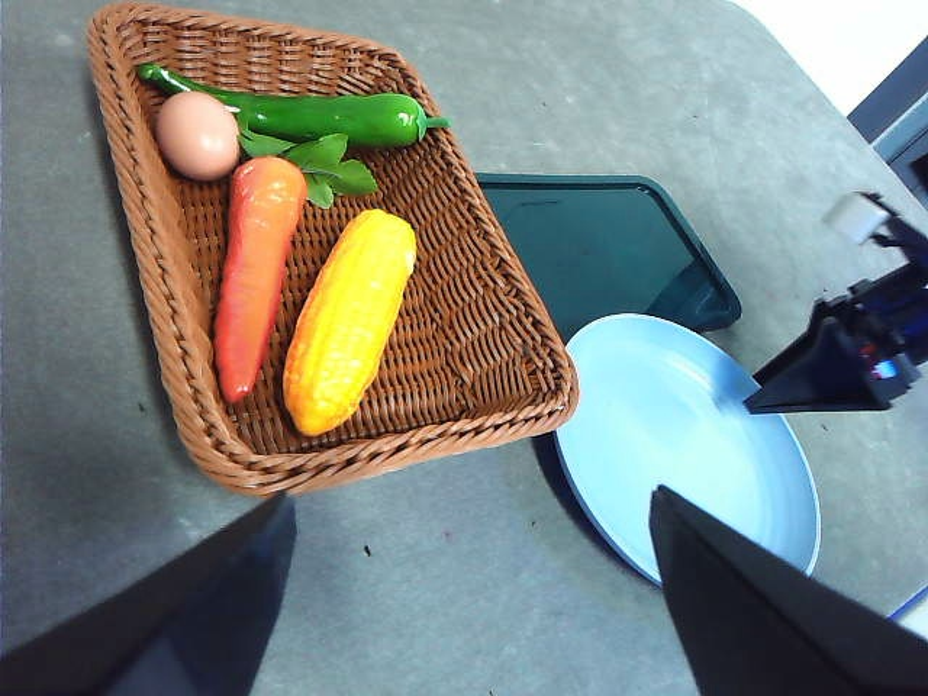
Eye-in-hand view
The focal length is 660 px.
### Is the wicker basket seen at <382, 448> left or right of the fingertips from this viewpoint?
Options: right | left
left

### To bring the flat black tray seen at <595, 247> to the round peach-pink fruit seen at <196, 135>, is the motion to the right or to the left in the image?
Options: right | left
left

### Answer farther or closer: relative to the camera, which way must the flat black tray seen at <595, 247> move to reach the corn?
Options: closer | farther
closer

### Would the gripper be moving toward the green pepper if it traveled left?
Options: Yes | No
Yes

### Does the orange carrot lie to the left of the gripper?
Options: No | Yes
Yes

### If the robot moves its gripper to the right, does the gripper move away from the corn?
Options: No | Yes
Yes

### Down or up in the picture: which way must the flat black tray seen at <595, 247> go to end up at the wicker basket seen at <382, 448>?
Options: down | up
down

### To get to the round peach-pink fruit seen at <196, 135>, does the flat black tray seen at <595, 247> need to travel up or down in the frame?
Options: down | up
up

